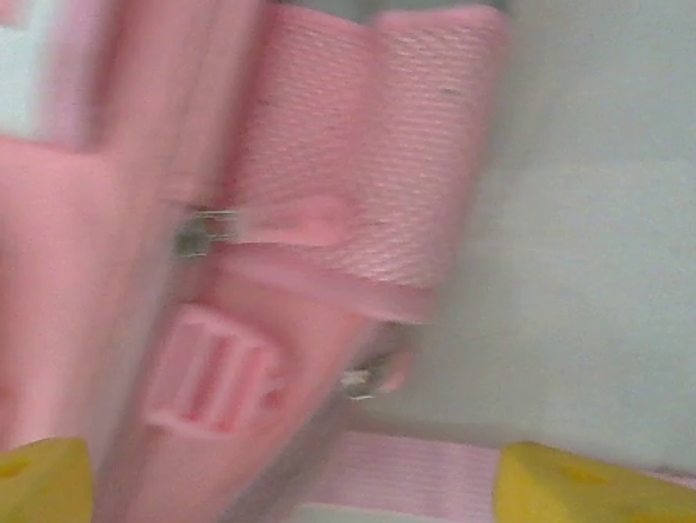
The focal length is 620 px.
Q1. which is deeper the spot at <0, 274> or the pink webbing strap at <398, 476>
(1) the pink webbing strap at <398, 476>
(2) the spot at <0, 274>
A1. (1)

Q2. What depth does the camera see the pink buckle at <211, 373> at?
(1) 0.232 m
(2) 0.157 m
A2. (2)

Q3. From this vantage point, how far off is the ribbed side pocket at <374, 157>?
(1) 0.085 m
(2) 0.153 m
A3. (2)

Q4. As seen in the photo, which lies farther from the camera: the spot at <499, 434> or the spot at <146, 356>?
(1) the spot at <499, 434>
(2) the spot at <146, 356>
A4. (1)

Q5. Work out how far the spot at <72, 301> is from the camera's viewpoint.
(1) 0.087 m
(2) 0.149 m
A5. (2)

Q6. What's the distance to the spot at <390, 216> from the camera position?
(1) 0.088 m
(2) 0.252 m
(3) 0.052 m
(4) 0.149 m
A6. (4)

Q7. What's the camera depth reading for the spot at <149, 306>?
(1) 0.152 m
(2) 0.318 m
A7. (1)

